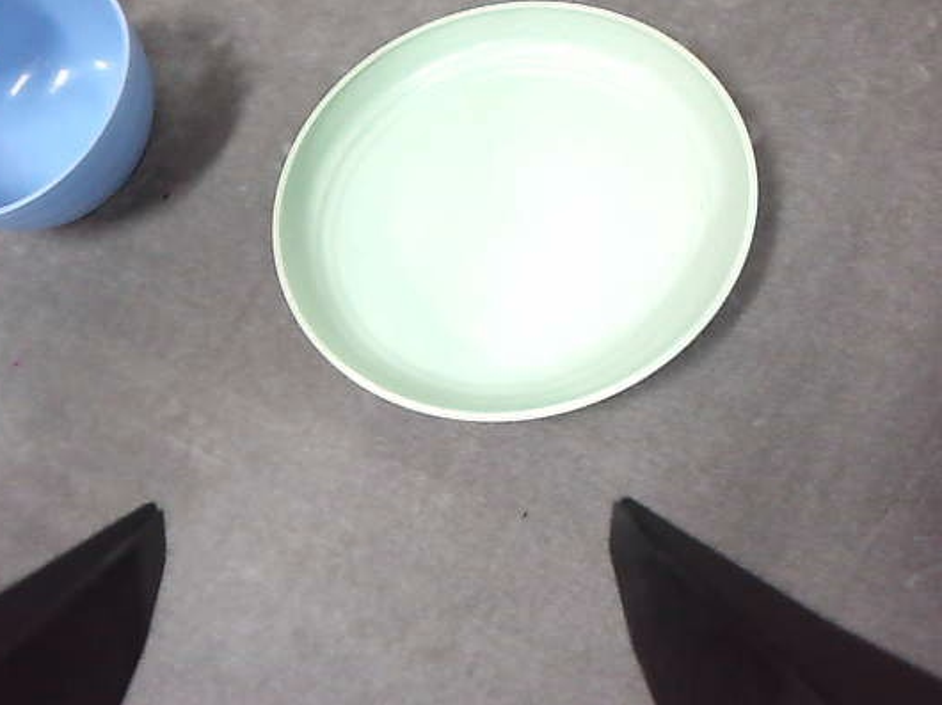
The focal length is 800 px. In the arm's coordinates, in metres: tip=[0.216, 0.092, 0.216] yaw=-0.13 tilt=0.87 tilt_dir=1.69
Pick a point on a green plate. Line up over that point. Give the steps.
Green plate: at (518, 206)
Spot straight below the gripper: (536, 651)
Offset right in the picture ≈ 0.009 m, ignoring height (the point only appears left of the landing spot because of the viewpoint)
Offset up in the picture ≈ 0.182 m
Picture right, in the arm's axes = (cos(yaw), sin(yaw)) = (cos(-0.13), sin(-0.13)) = (0.992, -0.130)
Picture up, in the arm's axes = (-sin(yaw), cos(yaw)) = (0.130, 0.992)
Move = offset right × picture right + offset up × picture up = 0.009 × (0.992, -0.130) + 0.182 × (0.130, 0.992) = (0.033, 0.179) m
Goal = tip + move = (0.216, 0.092) + (0.033, 0.179) = (0.249, 0.271) m
Distance to move = √(0.033² + 0.179²) = 0.182 m
Already lined up (within 0.02 m)? 0.182 ≥ 0.02, so no
